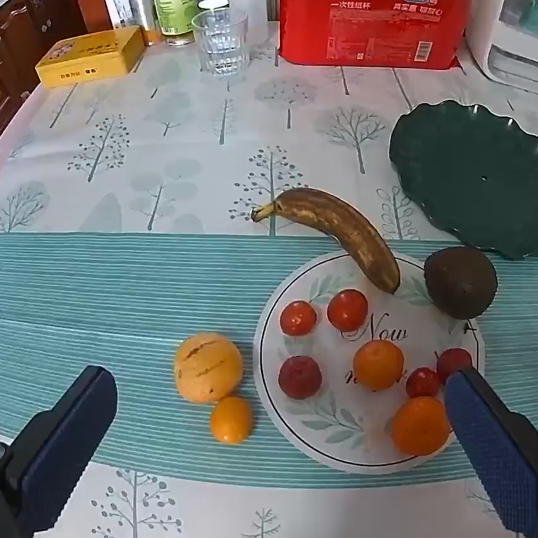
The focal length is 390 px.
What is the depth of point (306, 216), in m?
0.37
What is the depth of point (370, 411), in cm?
29.4
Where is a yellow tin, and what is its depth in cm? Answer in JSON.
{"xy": [91, 56], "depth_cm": 53.0}
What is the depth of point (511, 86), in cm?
53.5
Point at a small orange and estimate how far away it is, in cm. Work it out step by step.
Position in the image: (231, 419)
Edge pixels: (209, 420), (253, 420)
Apparent size = 253 - 209 = 44 px
Actual size: about 3.2 cm
Distance from the camera = focal length * actual size / apparent size = 390 * 3.2 / 44 = 28.4 cm
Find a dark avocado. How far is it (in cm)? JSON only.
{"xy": [461, 282], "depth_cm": 29.6}
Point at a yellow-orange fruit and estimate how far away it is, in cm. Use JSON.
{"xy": [209, 367], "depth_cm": 26.7}
